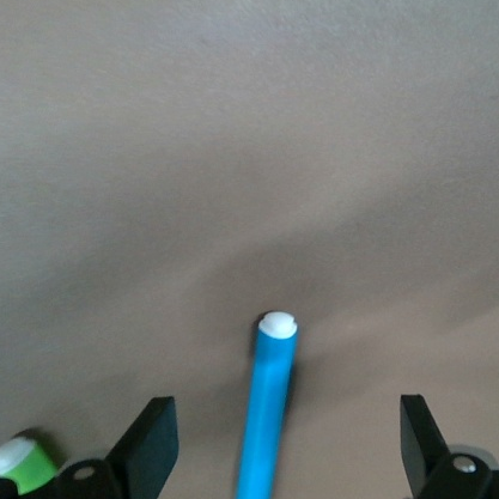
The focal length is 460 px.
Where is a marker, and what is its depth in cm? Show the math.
Pixel: (266, 415)
Endpoints: (247, 418), (282, 423)
Span in pixels = √((282 − 247)² + (423 − 418)²) = 35 px
Real span ≈ 1.5 cm
Distance from the camera = focal length × real span / span in pixels = 460 × 1.5 / 35 = 19.7 cm
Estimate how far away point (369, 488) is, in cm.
22.6
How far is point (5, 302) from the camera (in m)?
0.166
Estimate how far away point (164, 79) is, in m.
0.153
